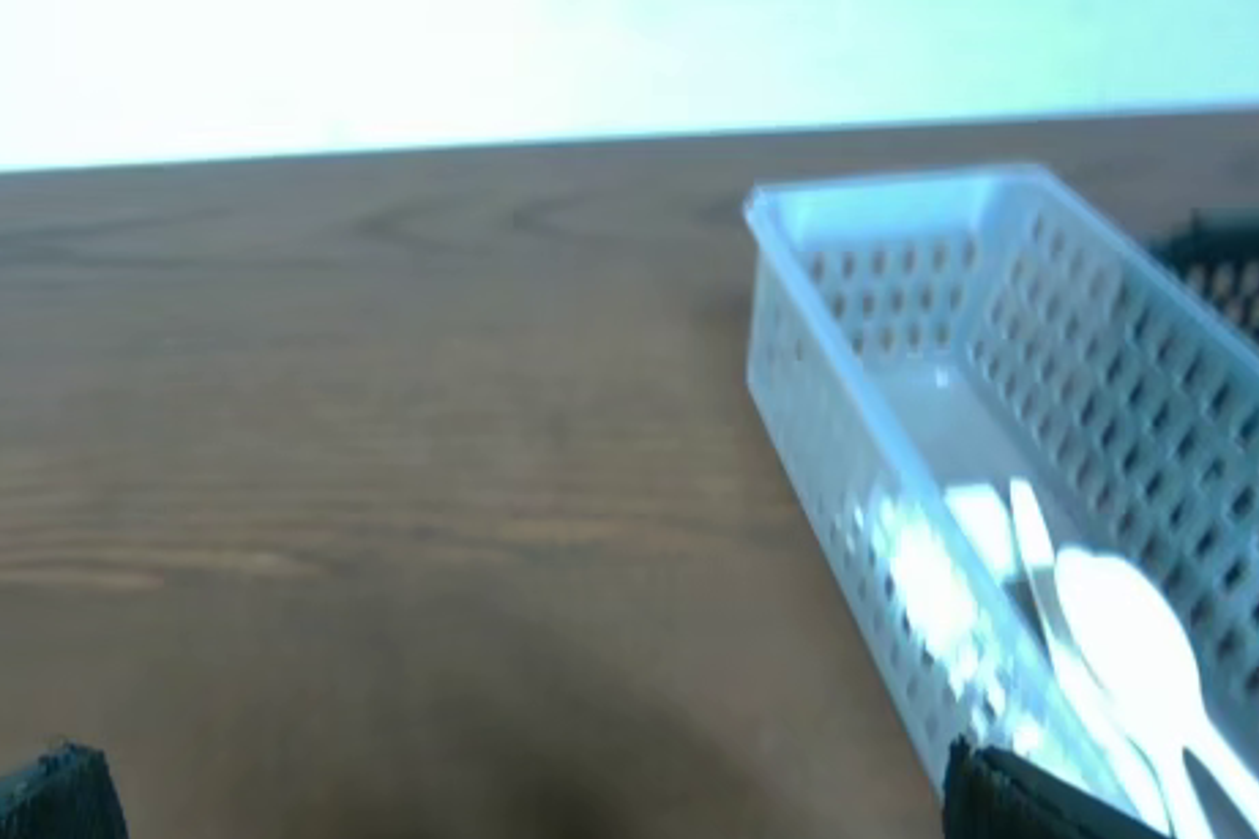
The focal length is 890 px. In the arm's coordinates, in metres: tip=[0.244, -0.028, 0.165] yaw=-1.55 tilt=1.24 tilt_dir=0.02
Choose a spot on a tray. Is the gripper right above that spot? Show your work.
Tray: pixel (984, 345)
Spot straight below the gripper: below the image
Offset right in the image ≈ 0.208 m
Offset up in the image ≈ 0.283 m
Image right, in the arm's axes = (cos(yaw), sin(yaw)) = (cos(-1.55), sin(-1.55)) = (0.021, -1.000)
Image up, in the arm's axes = (-sin(yaw), cos(yaw)) = (1.000, 0.021)
Move = offset right * image right + offset up * image up = 0.208 * (0.021, -1.000) + 0.283 * (1.000, 0.021) = (0.287, -0.202) m
New position = tip + move = (0.244, -0.028) + (0.287, -0.202) = (0.531, -0.230) m
Distance to move = sqrt(0.287^2 + (-0.202)^2) = 0.351 m
Lined up (within 0.02 m)? 0.351 >= 0.02, so no
